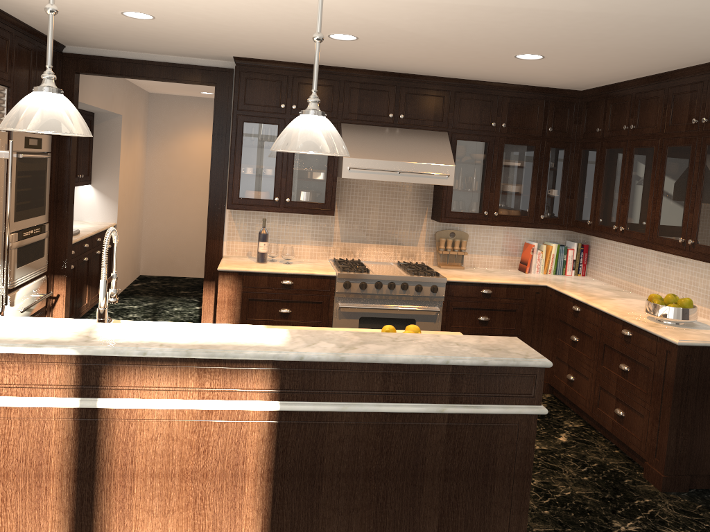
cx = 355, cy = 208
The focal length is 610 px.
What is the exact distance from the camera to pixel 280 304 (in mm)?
4912

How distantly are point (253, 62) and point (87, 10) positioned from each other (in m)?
1.53

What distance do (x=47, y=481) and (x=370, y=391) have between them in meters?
1.16

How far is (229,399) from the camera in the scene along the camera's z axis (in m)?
2.18

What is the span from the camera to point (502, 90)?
5.35 metres

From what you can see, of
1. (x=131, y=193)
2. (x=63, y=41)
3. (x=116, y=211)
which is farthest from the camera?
(x=131, y=193)

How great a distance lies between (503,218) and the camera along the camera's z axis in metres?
5.44

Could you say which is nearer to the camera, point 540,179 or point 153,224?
point 540,179

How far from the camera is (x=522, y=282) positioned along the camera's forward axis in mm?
5169

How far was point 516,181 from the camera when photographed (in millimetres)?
5431

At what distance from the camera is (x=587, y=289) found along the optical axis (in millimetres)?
4997

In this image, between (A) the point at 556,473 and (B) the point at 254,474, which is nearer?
(B) the point at 254,474

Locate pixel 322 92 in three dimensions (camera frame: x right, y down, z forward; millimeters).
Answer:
(-276, -971, 5132)

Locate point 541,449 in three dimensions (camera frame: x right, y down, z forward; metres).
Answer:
(1.24, 1.60, 4.05)

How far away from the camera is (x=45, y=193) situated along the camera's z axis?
487 centimetres

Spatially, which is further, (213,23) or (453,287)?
(453,287)

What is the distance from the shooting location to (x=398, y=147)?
507cm

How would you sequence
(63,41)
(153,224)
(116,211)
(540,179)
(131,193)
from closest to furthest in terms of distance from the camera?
(63,41) < (540,179) < (116,211) < (131,193) < (153,224)

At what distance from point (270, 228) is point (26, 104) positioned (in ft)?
11.0

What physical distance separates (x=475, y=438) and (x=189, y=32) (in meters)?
3.16

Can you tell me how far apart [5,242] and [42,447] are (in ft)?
8.05

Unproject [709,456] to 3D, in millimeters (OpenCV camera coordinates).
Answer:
(2110, 1480, 3641)

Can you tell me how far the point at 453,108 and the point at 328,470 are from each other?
12.0 ft
